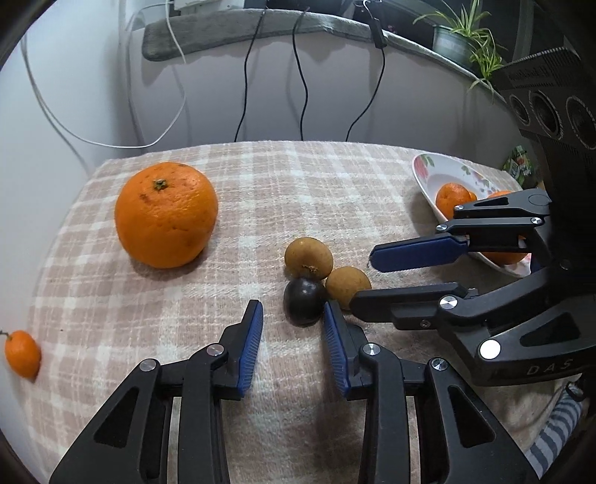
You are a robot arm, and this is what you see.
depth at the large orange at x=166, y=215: 4 in
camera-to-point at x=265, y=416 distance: 3 in
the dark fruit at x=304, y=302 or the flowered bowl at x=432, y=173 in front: the dark fruit
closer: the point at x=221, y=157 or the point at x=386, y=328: the point at x=386, y=328
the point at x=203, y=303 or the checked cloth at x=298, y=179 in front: the point at x=203, y=303
